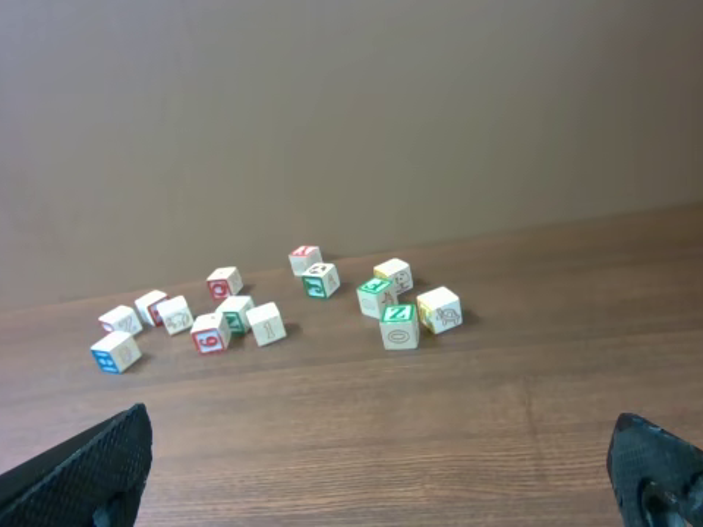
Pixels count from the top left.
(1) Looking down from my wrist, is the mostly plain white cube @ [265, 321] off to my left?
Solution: yes
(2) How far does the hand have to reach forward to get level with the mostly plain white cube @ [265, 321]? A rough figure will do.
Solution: around 34 cm
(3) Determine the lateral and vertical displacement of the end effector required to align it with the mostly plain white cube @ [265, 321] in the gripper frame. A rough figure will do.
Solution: 12 cm left and 18 cm down
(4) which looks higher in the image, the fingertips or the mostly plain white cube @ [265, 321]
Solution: the mostly plain white cube @ [265, 321]
